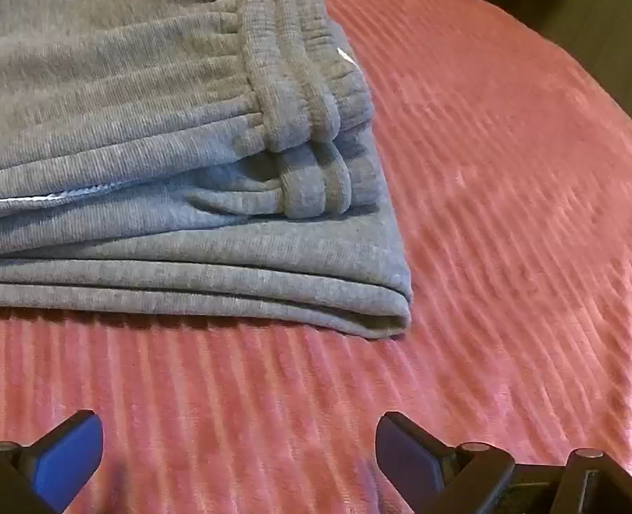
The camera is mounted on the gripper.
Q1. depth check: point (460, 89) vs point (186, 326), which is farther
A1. point (460, 89)

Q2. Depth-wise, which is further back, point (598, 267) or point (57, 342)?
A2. point (598, 267)

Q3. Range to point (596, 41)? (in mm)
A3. 1172mm

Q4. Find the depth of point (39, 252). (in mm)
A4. 223mm

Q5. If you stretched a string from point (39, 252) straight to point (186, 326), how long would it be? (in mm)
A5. 80mm

